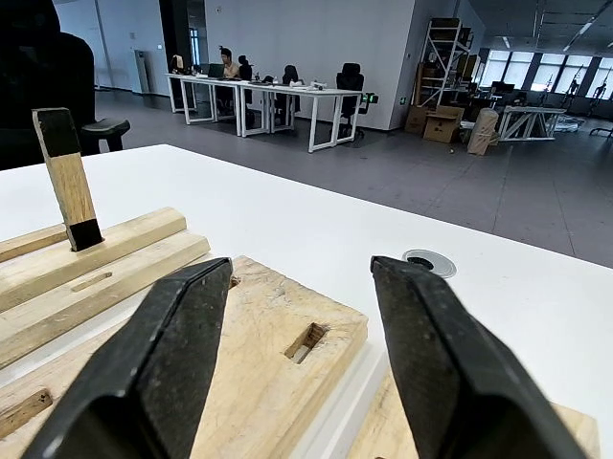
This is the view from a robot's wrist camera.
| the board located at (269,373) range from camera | 0.174 meters |
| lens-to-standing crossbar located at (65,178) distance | 0.251 meters |
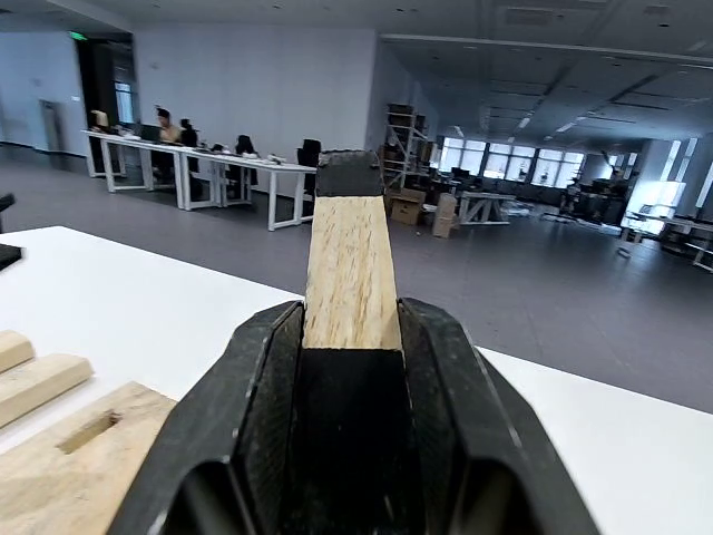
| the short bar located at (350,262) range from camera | 0.107 meters |
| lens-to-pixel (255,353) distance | 0.064 meters |
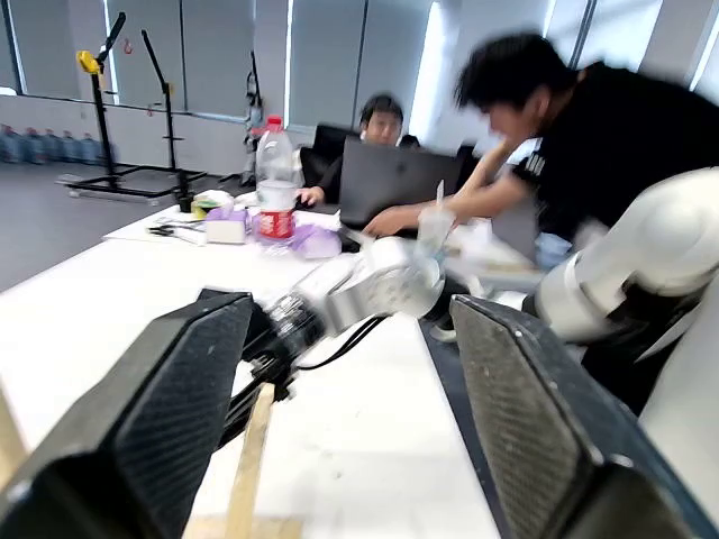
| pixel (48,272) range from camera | 0.556 meters |
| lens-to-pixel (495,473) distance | 0.071 meters |
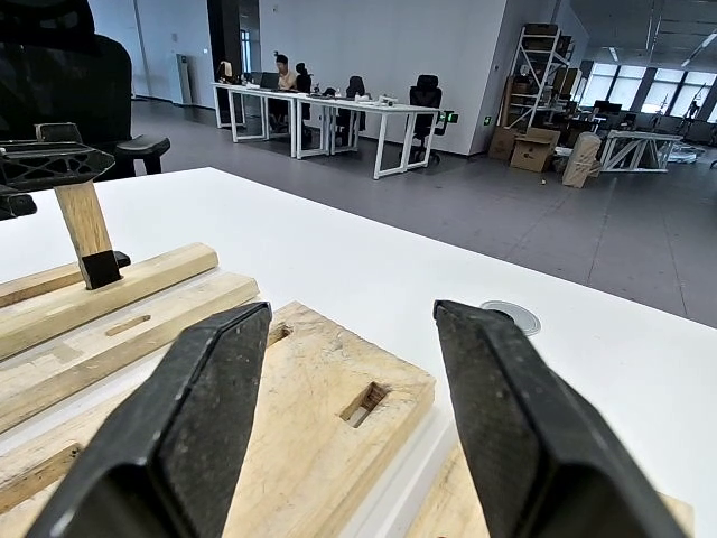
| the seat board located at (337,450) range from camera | 0.176 meters |
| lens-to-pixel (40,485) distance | 0.159 meters |
